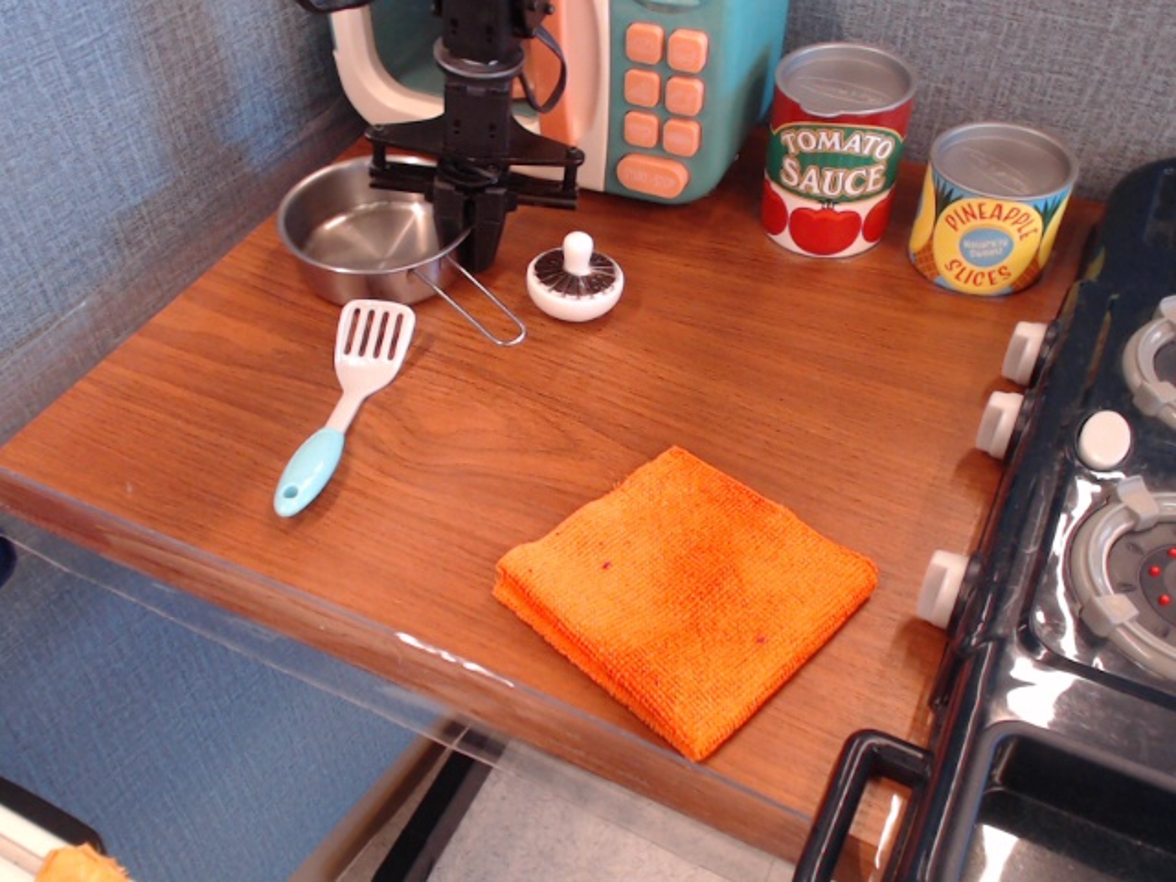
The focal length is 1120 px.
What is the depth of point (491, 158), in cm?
51.9
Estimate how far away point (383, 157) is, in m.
0.532
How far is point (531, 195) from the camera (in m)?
0.540
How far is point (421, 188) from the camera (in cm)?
53.9
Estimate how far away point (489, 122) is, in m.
0.507
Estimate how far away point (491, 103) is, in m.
0.501
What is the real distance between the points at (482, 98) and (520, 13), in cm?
4.0
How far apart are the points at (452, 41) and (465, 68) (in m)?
0.014
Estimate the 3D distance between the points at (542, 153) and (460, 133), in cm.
4.0
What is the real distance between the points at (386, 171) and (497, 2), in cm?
10.4
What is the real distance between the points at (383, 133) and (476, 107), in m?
0.050
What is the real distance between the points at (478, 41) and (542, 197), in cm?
8.4
